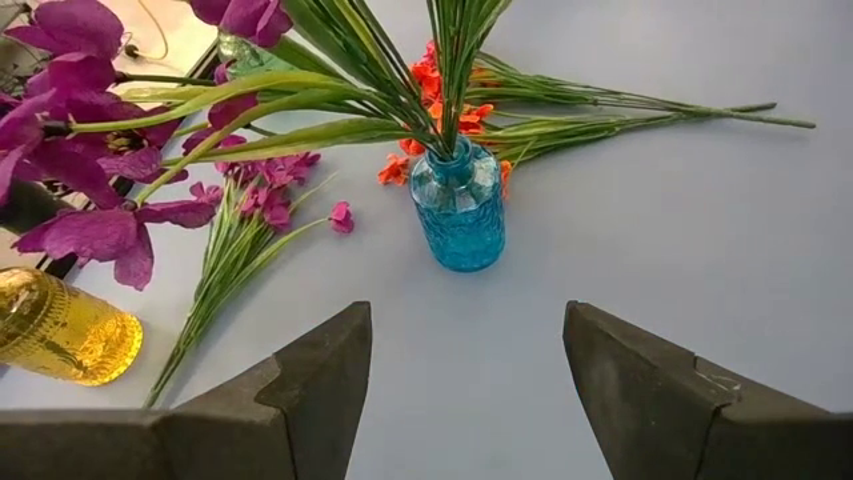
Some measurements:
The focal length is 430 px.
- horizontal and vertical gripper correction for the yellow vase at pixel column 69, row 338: 27.7 centimeters to the left / 11.8 centimeters down
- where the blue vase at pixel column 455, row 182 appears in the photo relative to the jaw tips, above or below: above
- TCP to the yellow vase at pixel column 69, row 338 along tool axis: 17.6 centimeters
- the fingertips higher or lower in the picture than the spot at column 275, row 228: lower
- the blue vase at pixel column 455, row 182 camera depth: 27.4 centimeters
